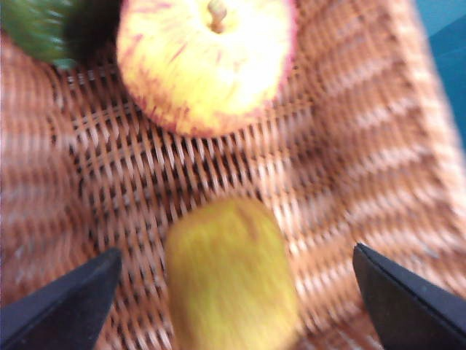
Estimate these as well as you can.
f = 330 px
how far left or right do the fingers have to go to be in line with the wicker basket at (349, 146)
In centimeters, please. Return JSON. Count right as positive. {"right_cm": 5.7}
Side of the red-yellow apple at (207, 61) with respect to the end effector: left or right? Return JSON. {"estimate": "left"}
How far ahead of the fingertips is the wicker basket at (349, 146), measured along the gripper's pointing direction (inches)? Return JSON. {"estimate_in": 2.4}
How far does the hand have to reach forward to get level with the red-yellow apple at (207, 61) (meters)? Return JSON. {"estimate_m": 0.014}
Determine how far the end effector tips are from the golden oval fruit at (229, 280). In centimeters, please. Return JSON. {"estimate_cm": 1.0}
